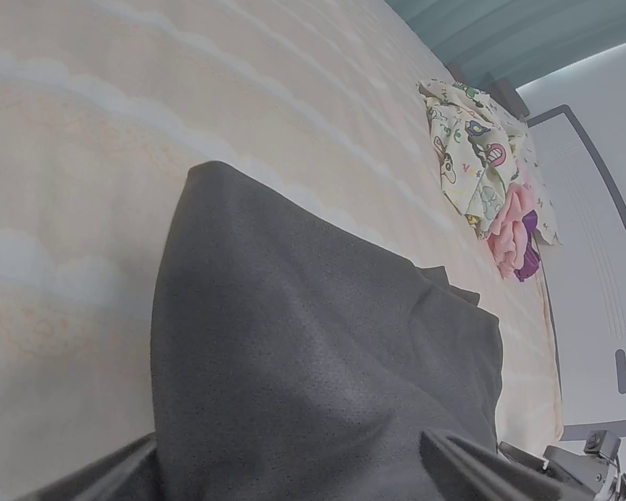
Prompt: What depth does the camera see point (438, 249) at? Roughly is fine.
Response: 26 centimeters

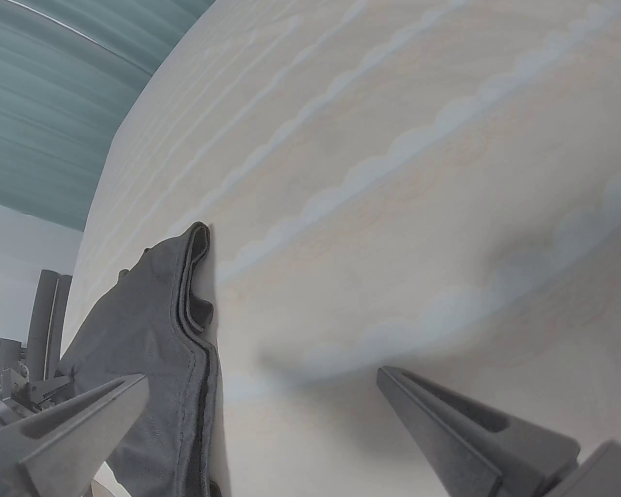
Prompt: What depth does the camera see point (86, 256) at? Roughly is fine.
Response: 50 centimeters

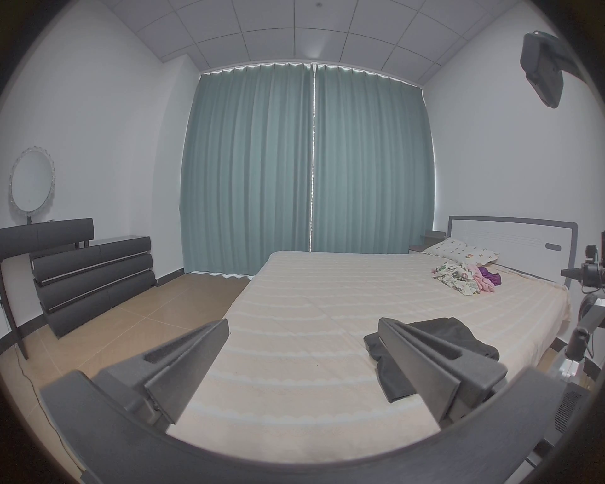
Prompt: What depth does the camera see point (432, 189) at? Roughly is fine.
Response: 179 centimeters

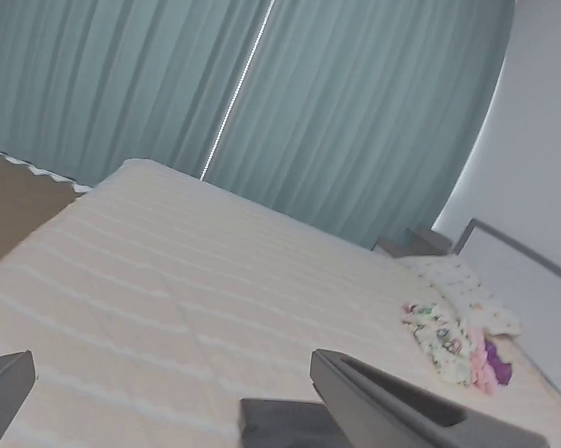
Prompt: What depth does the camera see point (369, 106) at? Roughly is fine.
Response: 186 centimeters

